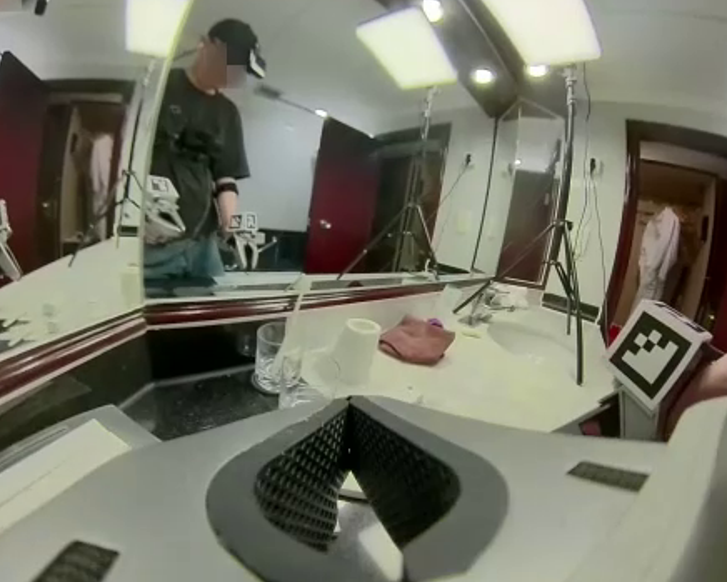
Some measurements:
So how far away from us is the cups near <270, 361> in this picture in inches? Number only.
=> 14.5
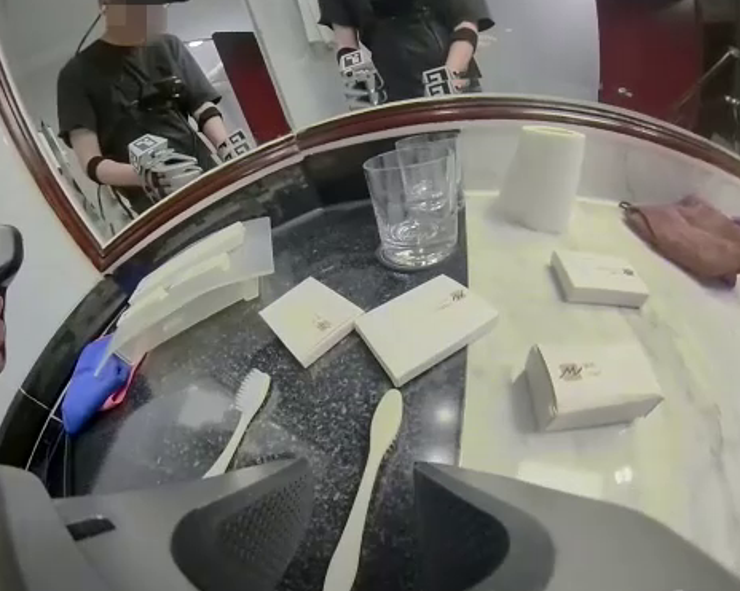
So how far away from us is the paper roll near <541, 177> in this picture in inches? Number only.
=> 8.0
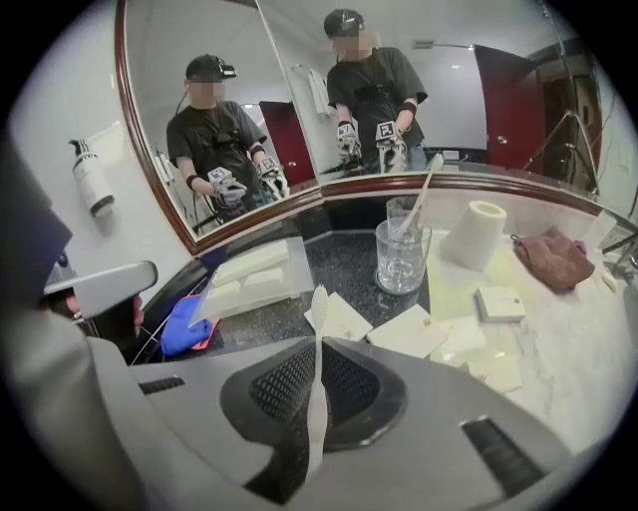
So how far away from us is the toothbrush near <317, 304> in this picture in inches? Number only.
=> 5.0
